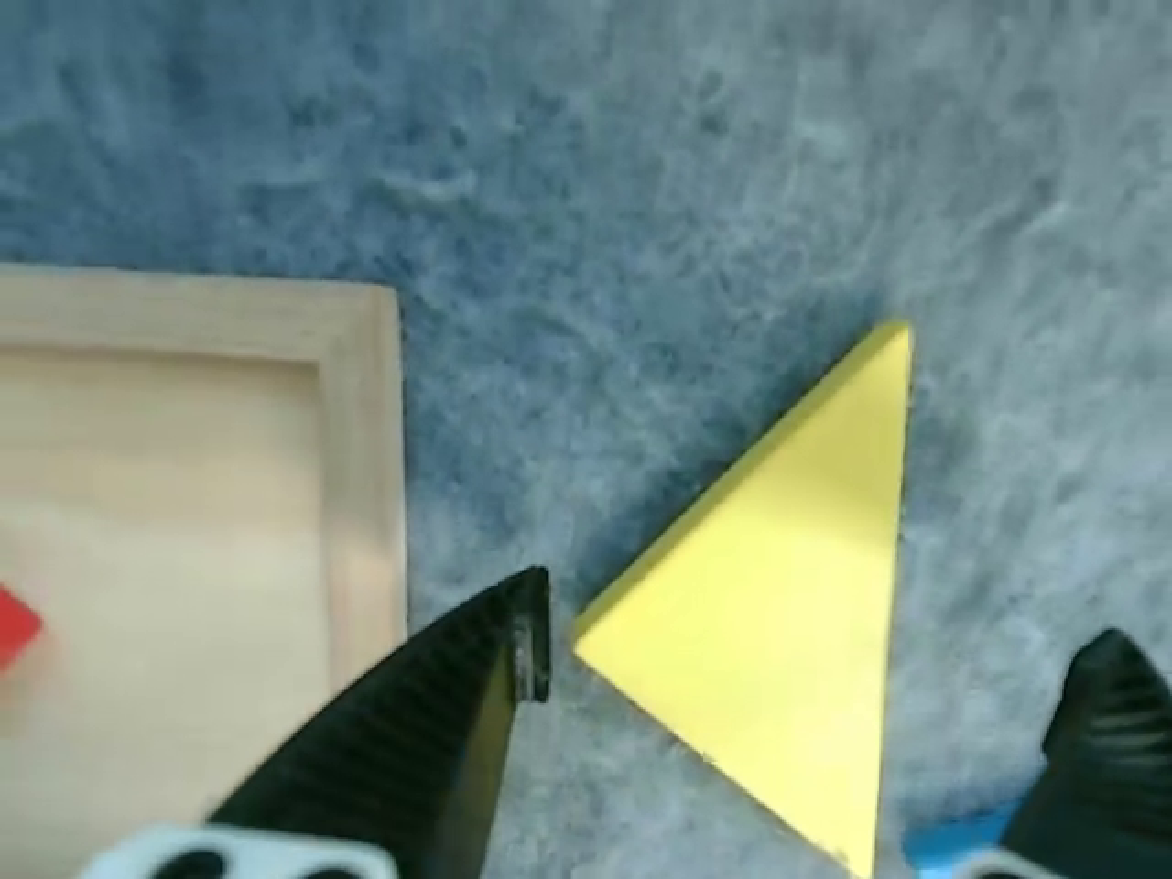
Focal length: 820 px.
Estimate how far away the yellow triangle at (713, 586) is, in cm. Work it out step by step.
Physical size: about 4.2 cm
Edges: (616, 579), (892, 600)
Apparent size = sqrt((892 - 616)^2 + (600 - 579)^2) = 277 px
Distance from the camera = focal length * physical size / apparent size = 820 * 4.2 / 277 = 12.4 cm
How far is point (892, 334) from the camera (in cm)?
11.4
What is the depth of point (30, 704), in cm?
14.2
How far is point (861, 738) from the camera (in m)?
0.135
